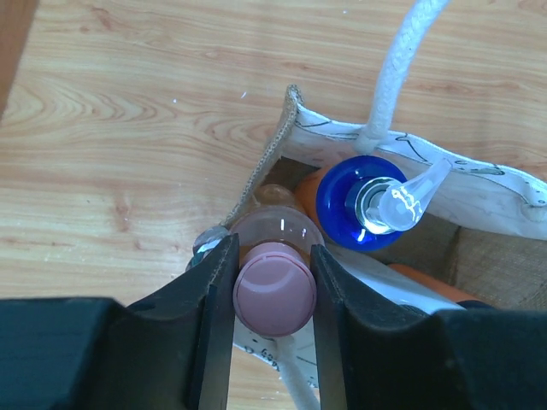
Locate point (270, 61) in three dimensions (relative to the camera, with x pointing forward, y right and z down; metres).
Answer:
(0.315, -0.008, -0.139)

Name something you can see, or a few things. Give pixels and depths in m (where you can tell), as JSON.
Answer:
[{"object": "pink-capped bottle", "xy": [273, 291], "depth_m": 0.117}, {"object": "canvas bag", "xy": [487, 192], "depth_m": 0.215}, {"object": "table", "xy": [129, 111], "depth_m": 0.308}, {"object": "soft rope handle", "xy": [394, 72]}, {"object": "blue pump bottle", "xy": [345, 201], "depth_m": 0.180}]

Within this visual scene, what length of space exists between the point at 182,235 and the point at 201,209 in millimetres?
30

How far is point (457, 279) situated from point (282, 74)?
0.240 metres

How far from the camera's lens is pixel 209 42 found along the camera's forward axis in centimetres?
31.0

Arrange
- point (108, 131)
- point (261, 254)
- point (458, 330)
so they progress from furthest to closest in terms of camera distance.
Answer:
point (108, 131) > point (261, 254) > point (458, 330)

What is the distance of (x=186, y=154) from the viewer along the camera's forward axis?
31.3 centimetres

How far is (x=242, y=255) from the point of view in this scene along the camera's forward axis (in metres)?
0.145

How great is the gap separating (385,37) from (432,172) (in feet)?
0.771

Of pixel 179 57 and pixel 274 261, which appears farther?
pixel 179 57

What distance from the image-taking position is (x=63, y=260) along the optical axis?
309 millimetres

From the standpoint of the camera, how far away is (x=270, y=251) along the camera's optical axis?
0.399ft

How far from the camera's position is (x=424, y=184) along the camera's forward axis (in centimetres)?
14.3

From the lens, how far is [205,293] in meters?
0.086

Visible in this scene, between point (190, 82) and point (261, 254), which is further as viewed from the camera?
point (190, 82)

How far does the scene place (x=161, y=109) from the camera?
0.310 meters

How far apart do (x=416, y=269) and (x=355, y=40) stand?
0.757ft

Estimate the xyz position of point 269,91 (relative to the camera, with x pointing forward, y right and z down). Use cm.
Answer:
(31.6, -0.9, -11.0)
